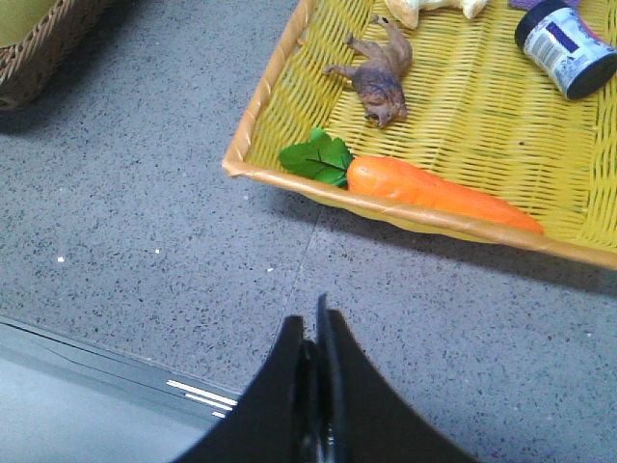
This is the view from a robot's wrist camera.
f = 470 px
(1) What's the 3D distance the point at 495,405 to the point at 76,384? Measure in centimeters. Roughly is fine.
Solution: Estimated: 27 centimeters.
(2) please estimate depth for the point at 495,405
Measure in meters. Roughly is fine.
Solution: Estimated at 0.30 meters.
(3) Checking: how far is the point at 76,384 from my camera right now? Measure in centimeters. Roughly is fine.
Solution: Close to 31 centimeters.
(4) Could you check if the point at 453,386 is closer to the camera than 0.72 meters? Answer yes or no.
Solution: yes
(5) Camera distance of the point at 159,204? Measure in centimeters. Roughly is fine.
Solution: Close to 38 centimeters.
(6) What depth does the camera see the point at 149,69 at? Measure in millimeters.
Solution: That's 460 millimeters.
